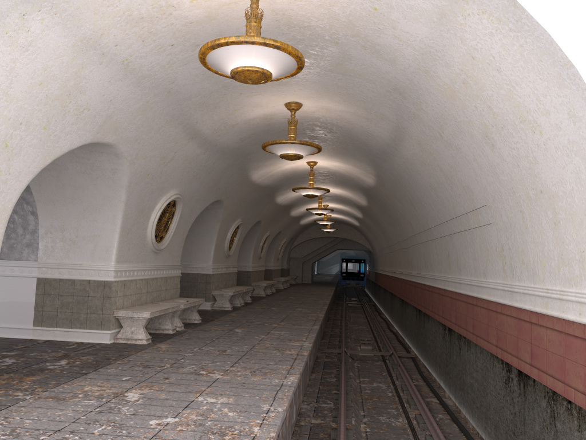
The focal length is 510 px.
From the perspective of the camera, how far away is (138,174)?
7.95m

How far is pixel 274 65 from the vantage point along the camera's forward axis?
4.67 meters

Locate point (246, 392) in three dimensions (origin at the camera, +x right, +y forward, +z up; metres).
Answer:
(-0.48, 5.33, -1.80)

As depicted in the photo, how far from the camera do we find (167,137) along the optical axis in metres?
7.88

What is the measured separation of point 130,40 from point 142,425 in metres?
3.76

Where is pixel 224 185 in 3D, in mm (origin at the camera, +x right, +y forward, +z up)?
(-1636, 12043, 808)

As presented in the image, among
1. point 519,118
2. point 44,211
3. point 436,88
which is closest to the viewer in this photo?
point 519,118

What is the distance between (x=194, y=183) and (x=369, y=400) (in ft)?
17.8

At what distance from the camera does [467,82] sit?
16.1ft

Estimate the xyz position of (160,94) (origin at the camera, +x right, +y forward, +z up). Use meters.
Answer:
(-1.74, 6.66, 1.64)

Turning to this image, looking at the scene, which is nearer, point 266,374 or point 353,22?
point 353,22

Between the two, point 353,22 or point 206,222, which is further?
point 206,222

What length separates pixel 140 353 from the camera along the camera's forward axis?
23.8 ft

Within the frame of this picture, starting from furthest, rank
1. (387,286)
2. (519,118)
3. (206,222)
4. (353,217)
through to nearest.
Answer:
(353,217)
(387,286)
(206,222)
(519,118)

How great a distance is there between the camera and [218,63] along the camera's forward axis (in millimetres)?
4720

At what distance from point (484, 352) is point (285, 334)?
377 centimetres

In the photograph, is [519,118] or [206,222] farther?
[206,222]

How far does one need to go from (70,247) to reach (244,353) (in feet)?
10.9

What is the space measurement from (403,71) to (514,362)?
11.6ft

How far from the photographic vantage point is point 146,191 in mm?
8520

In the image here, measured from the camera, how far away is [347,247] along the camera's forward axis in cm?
3456

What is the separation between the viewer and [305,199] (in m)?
20.2

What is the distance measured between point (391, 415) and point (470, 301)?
2.46 m
